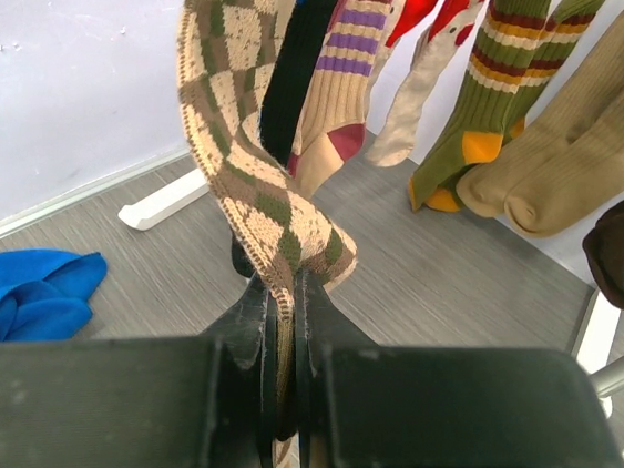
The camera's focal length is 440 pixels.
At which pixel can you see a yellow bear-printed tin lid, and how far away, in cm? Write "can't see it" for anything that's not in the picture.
can't see it
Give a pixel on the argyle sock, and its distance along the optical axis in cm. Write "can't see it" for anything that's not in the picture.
<263, 173>, 13.3 centimetres
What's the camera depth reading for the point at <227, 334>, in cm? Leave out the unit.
8.6
